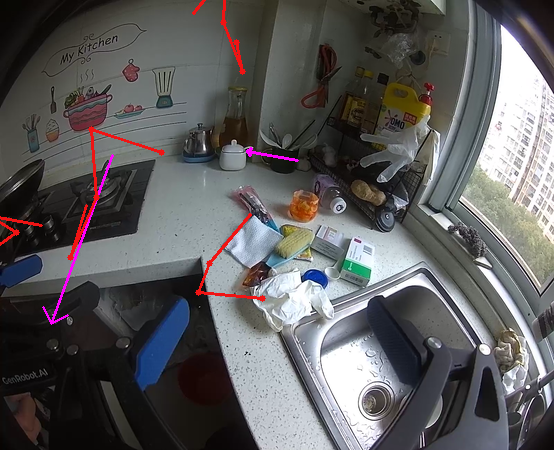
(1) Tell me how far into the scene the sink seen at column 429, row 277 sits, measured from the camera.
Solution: 413mm
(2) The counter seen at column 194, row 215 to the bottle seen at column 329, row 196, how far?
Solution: 334mm
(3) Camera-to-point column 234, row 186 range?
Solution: 580mm
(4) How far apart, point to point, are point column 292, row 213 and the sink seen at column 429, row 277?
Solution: 379mm
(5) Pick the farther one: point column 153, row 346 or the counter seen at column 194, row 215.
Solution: The counter seen at column 194, row 215
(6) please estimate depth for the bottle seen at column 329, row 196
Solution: 524mm
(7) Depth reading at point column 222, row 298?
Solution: 314mm
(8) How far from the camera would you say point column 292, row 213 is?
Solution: 491mm
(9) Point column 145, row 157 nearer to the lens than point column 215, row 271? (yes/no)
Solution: No
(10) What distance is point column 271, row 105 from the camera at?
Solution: 614mm
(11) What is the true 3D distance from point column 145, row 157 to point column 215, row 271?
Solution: 642mm
